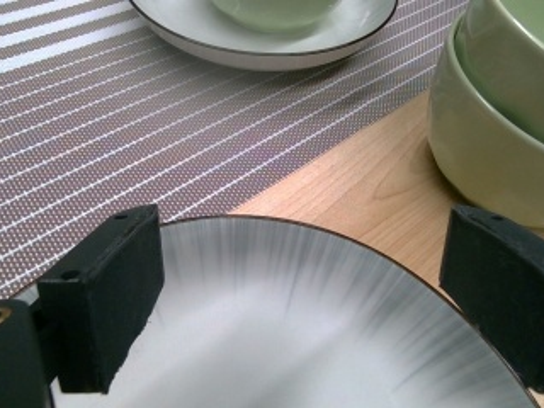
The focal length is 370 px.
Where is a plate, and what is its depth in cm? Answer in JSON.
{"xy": [187, 21], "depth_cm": 24.3}
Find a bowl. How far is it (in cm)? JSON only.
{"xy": [509, 172], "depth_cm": 14.5}
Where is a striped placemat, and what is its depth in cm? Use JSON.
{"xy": [77, 123], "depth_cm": 19.5}
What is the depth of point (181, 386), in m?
0.126
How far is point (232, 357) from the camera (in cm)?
13.3
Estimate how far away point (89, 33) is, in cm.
23.7
